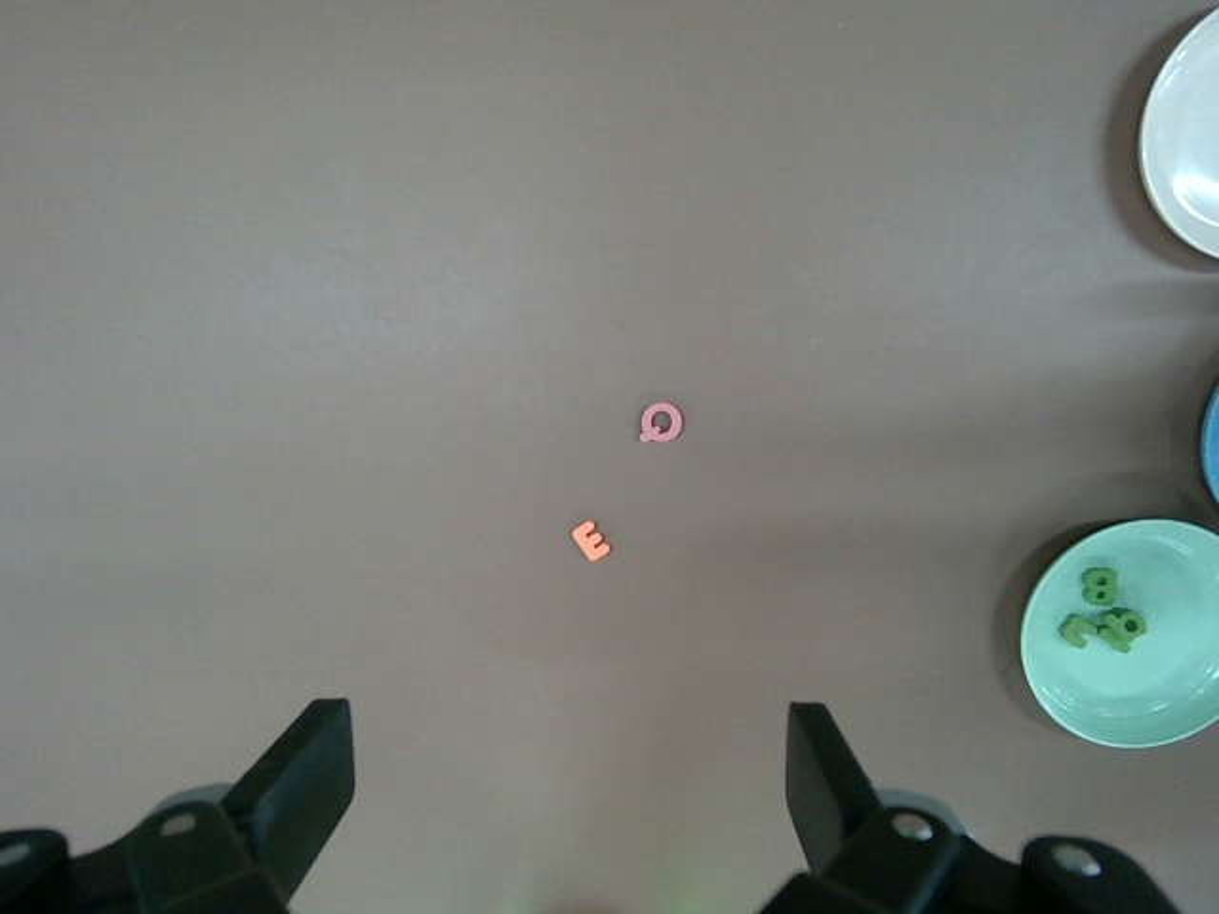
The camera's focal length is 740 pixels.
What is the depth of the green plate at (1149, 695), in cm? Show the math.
True size ≈ 19.3 cm
Edges: (1119, 524), (1119, 745)
Size in pixels = 745 − 524 = 221 px
Distance = focal length × true size / size in pixels = 740 × 19.3 / 221 = 64.6 cm
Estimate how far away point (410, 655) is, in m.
0.66
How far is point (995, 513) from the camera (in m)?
0.62
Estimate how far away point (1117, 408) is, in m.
0.61
